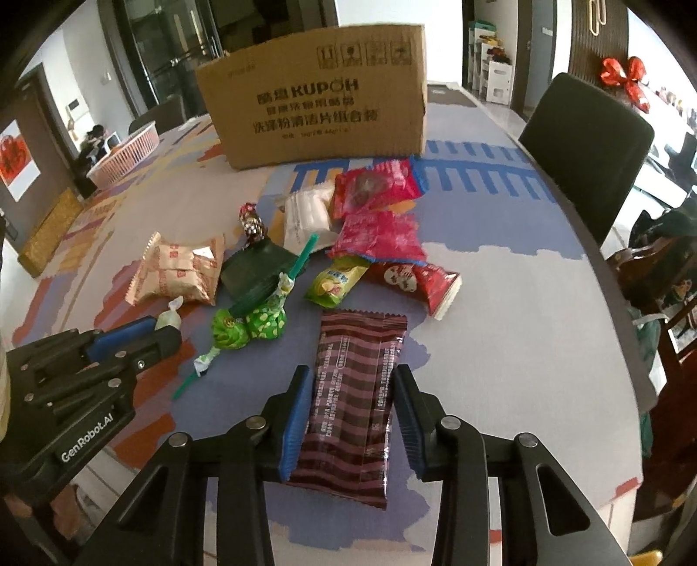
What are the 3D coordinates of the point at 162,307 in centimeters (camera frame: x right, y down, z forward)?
(-16.1, 0.6, 18.6)

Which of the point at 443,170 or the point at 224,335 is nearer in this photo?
the point at 224,335

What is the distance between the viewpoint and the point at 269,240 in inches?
7.59

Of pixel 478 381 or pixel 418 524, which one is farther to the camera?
pixel 478 381

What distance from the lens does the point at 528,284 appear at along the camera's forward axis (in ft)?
0.519

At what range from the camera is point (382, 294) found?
0.548 feet

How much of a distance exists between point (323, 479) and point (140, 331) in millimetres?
140

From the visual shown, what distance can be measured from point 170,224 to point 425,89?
0.304 metres

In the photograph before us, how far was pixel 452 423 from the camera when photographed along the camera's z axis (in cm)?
7.3

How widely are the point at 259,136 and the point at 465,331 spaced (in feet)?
0.905

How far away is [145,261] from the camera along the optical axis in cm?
17.2

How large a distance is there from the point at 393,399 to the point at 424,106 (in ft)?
0.800

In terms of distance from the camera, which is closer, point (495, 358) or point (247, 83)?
point (495, 358)

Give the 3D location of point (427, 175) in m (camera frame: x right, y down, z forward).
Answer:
(0.073, -0.121, 0.235)

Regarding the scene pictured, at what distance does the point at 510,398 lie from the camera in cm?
12.2

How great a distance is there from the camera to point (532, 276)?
0.161 metres

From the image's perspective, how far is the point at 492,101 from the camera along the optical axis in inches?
90.85

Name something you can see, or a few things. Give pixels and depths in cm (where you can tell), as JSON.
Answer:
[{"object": "dark chair", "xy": [584, 148]}, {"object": "brown striped snack bar", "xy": [357, 392], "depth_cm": 11.4}, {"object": "white pack", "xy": [307, 213], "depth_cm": 17.9}]
